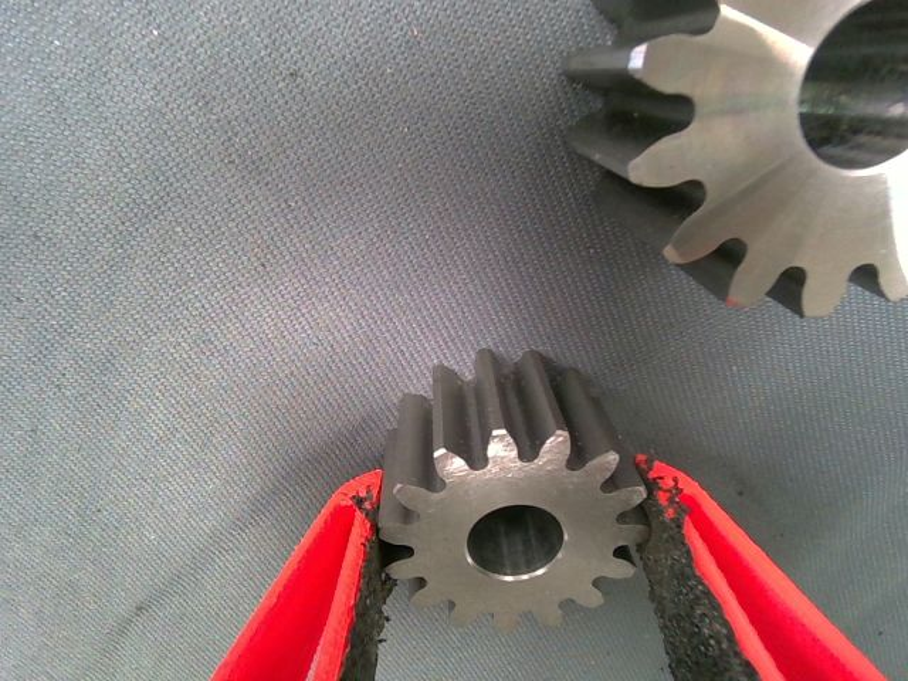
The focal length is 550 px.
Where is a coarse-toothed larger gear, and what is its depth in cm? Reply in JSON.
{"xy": [508, 488], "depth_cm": 7.5}
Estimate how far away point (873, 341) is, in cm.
10.0
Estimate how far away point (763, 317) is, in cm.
9.7
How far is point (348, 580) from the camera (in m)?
0.07
